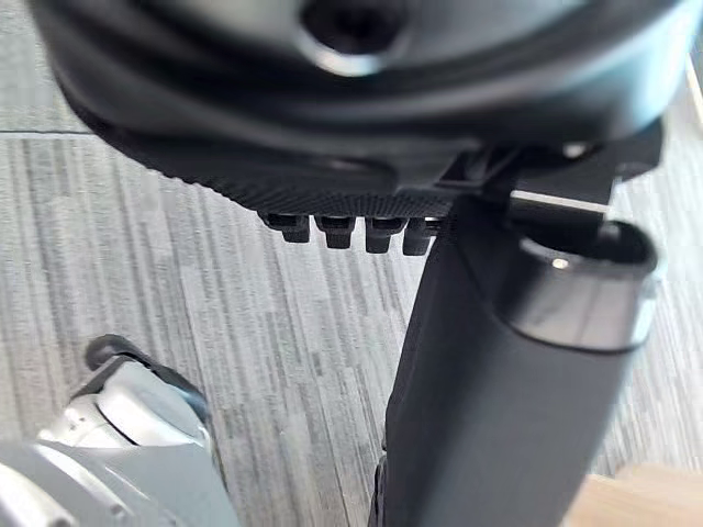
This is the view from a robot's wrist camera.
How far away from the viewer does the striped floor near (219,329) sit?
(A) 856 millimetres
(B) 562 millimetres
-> (B)
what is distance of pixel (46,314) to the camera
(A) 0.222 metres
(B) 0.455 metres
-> (B)
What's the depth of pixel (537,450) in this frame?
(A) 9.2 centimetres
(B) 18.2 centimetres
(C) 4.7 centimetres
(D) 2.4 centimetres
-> (C)
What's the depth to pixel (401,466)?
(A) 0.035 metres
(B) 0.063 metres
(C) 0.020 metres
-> (B)
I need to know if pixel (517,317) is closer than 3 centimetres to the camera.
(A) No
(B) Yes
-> (A)
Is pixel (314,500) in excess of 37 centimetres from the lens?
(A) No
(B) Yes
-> (B)
